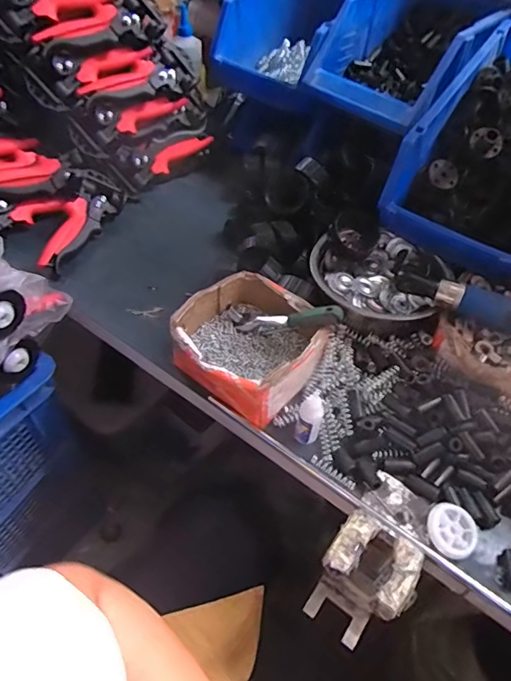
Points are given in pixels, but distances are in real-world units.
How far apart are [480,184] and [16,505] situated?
839 mm

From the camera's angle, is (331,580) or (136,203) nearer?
(331,580)

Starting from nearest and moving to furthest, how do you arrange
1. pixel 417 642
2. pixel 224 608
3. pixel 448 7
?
pixel 224 608, pixel 417 642, pixel 448 7

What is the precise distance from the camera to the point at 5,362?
612mm

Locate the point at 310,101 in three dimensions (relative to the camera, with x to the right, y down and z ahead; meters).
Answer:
(0.093, -0.401, 0.802)

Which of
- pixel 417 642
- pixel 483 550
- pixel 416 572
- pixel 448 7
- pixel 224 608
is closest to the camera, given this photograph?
pixel 416 572

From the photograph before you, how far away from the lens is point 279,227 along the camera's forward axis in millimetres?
723

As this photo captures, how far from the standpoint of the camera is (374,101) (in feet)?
2.415

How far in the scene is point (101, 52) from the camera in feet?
2.523

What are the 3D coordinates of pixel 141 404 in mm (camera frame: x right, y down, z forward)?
(-235, 132, 985)

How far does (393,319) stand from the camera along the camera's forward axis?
0.603 m

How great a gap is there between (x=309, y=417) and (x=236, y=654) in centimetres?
27.7

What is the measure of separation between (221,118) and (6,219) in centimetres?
49.6

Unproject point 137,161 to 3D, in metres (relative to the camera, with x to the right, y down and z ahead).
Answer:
(-0.203, -0.307, 0.821)

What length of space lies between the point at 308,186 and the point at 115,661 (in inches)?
24.77

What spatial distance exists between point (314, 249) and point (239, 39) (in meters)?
0.505

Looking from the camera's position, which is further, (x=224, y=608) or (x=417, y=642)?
(x=417, y=642)

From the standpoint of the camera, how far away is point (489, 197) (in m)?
0.625

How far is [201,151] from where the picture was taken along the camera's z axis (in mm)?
899

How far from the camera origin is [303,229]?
72.1 centimetres

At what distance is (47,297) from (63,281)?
0.060m

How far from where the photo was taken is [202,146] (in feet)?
2.899
